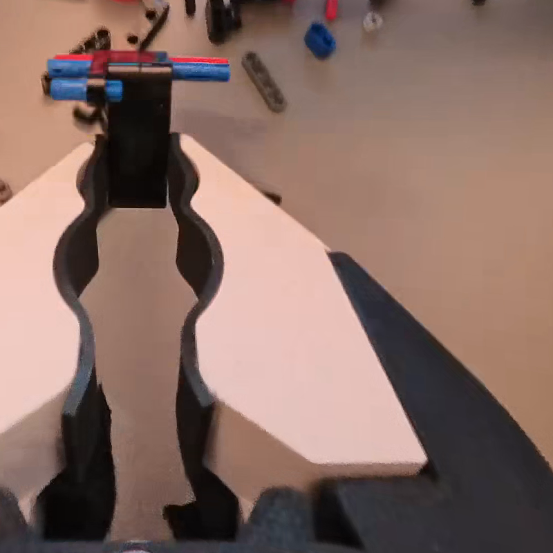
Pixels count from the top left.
Next: the point at x=414, y=263 or the point at x=533, y=484, which is closer to the camera?
Answer: the point at x=533, y=484
So how far away from us is the point at x=225, y=384 in this picture?
Answer: approx. 2.9 inches
Depth check: which is nearer the camera, the point at x=464, y=407 or the point at x=103, y=469?
Answer: the point at x=464, y=407
The point at x=347, y=268 nearer to the lens than the point at x=278, y=451?
Answer: no
